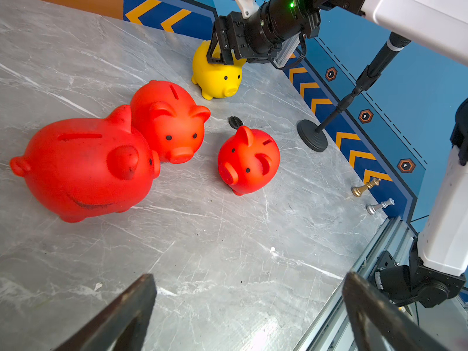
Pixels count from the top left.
**If the end effector should aim straight at the yellow piggy bank, what in-plane move is needed, in mm? Digits only. Use signs: + is right and up.**
[-72, 72]

**Please tell me the depth of the yellow piggy bank as seen from the camera. (in mm) Digits only.**
408

